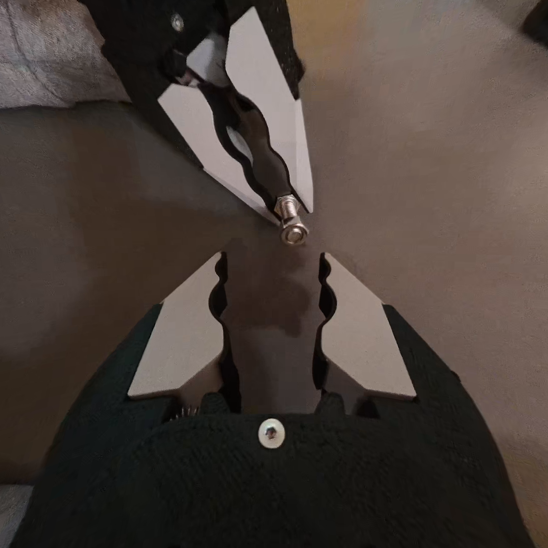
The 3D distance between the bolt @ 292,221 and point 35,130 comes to 241 mm.
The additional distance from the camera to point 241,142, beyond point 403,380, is 113 mm.
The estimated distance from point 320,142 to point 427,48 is 149 mm.
